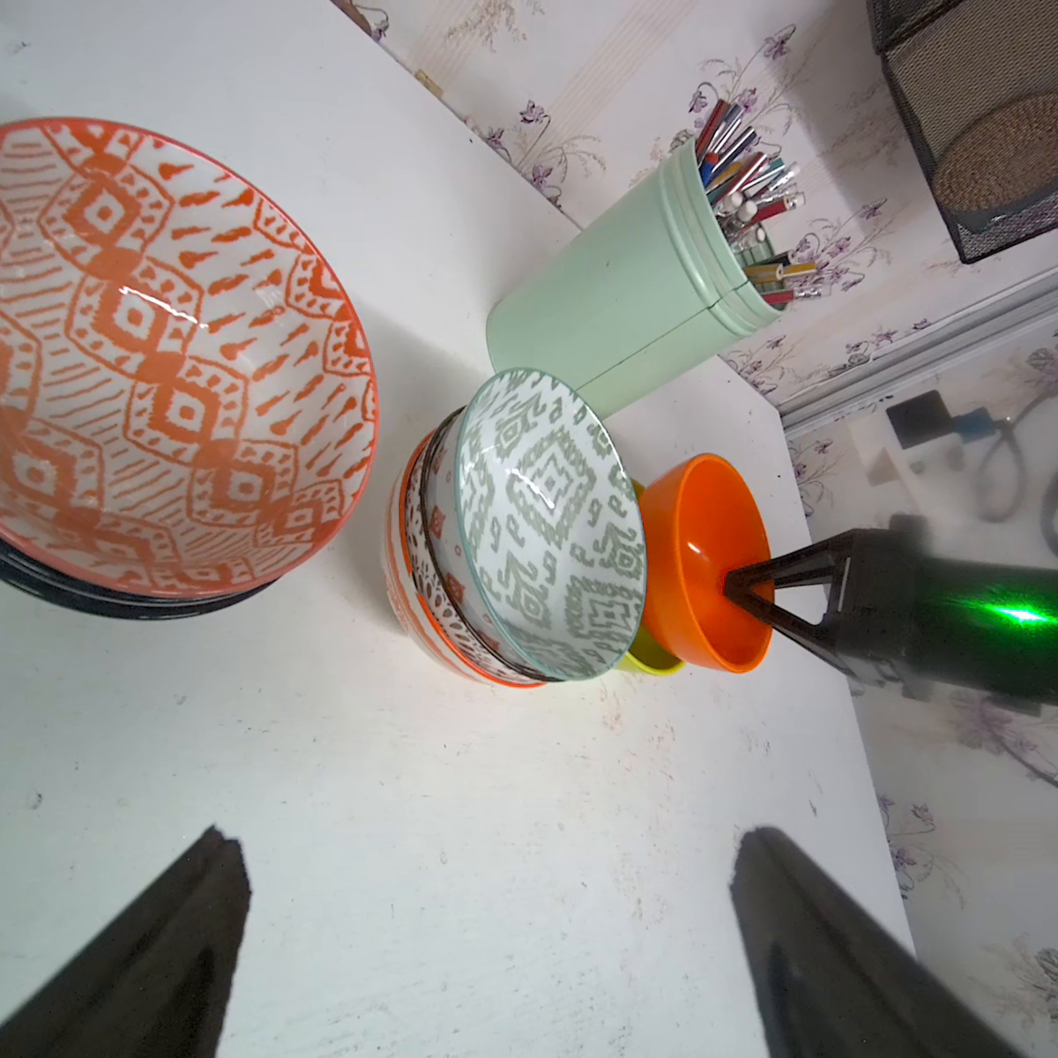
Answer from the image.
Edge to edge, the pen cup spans 9.5 cm.
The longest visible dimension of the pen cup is 15.3 cm.
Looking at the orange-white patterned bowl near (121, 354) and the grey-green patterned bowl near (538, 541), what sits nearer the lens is the orange-white patterned bowl.
